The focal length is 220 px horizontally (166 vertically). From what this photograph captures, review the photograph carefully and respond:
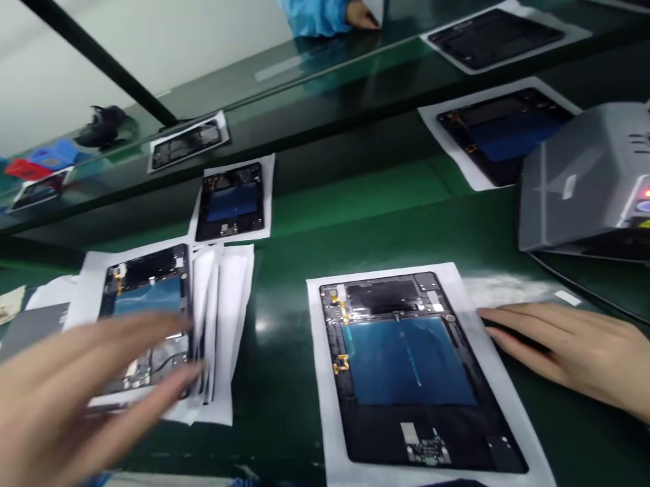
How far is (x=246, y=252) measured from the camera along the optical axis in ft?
1.20

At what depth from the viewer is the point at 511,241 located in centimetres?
30.3

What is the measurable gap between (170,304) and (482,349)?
15.22 inches

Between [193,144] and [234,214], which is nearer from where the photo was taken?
[234,214]

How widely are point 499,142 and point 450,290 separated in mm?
330

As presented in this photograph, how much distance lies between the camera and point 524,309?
21.7cm

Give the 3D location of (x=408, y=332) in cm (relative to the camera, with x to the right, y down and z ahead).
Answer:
(10.1, 14.4, 27.2)

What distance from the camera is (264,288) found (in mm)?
345

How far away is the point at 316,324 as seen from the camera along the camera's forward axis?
11.66 inches

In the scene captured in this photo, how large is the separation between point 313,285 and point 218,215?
298 mm

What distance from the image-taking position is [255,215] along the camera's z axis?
0.43m

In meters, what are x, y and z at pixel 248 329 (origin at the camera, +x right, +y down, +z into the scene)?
(-0.119, 0.177, 0.326)

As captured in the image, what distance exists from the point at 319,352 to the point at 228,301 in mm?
161

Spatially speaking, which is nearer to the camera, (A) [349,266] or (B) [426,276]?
(B) [426,276]

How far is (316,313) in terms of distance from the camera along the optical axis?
0.30 m

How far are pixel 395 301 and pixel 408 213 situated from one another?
174 millimetres

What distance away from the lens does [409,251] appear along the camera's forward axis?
0.32 metres

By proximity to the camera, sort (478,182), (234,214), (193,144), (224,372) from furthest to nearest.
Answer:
(193,144)
(234,214)
(478,182)
(224,372)

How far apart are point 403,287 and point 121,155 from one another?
1284 millimetres

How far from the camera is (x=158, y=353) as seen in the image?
0.836ft

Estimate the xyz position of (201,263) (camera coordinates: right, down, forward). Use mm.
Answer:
(-190, 42, 318)

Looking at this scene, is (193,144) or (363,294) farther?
(193,144)

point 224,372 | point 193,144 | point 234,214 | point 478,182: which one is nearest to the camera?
point 224,372
